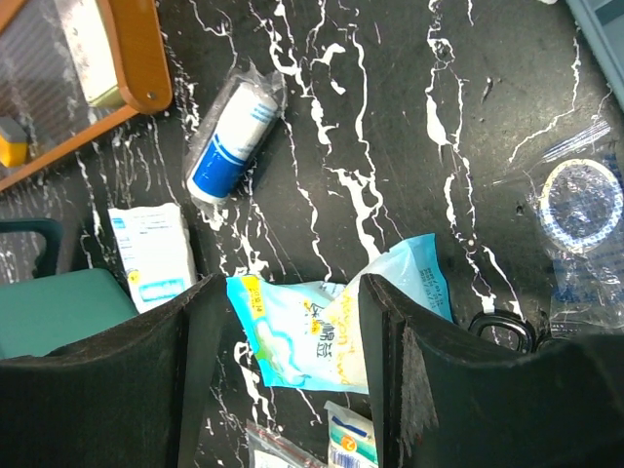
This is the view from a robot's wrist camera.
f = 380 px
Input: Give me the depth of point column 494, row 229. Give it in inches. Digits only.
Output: 8
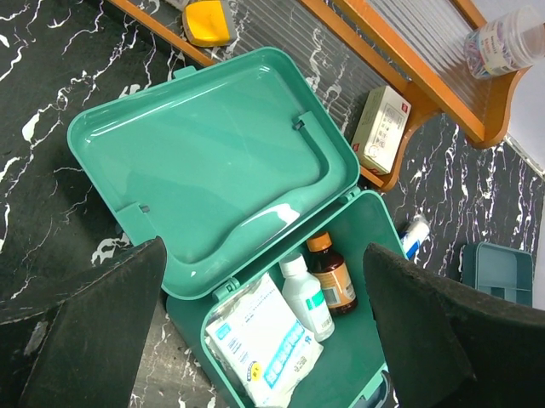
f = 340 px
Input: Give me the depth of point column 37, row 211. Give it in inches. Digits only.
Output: 11
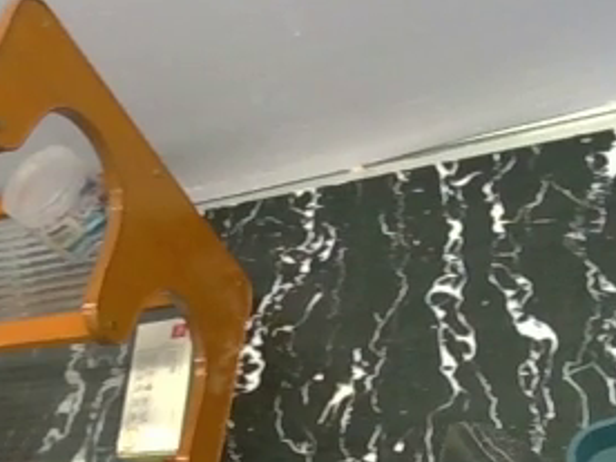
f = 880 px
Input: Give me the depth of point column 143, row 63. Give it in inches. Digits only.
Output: 29
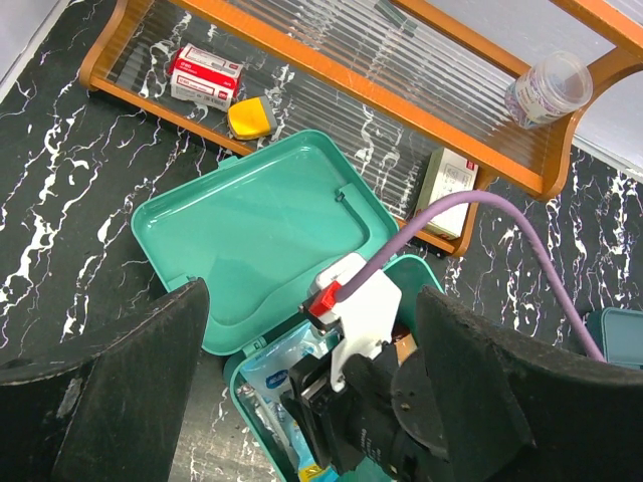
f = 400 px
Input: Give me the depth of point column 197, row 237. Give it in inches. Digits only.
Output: 15
